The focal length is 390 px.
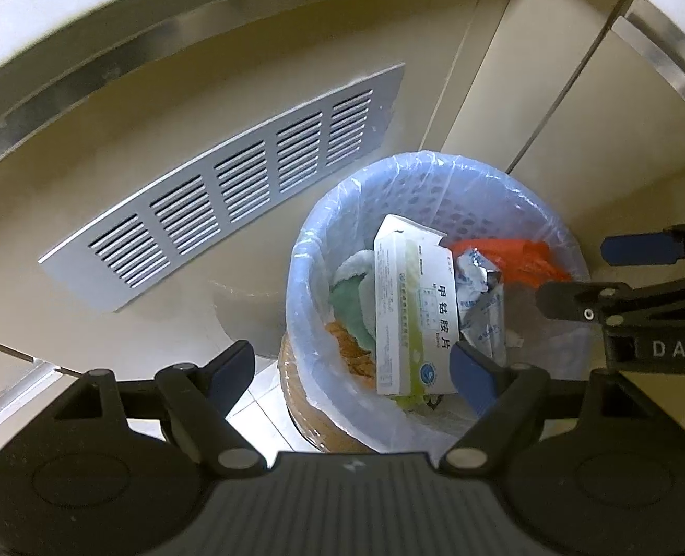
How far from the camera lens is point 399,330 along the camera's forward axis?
275mm

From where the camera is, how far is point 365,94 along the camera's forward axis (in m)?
0.21

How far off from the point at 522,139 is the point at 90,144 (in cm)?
29.8

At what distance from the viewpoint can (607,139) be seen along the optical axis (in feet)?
0.70

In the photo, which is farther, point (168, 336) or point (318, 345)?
point (168, 336)

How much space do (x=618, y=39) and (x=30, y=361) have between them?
423mm

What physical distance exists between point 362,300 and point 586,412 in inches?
8.83

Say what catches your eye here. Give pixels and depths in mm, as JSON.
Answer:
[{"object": "slotted metal vent", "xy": [228, 189], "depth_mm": 200}, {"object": "bin", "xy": [432, 215], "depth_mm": 349}]

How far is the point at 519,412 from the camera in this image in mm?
74

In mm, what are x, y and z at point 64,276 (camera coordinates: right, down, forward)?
(-139, 1, 159)

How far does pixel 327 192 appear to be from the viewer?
279 mm

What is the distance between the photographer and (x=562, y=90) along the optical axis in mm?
221

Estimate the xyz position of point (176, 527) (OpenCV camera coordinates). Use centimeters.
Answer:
(-2.5, 3.7, 4.5)

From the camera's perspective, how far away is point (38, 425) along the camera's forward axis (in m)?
0.06

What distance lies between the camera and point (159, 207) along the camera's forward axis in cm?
17.3

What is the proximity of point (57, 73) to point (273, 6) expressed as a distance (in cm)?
8.1

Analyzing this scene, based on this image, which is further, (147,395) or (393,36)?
(393,36)

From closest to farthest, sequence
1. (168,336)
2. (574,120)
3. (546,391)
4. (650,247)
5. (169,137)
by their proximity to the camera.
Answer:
1. (546,391)
2. (169,137)
3. (650,247)
4. (574,120)
5. (168,336)
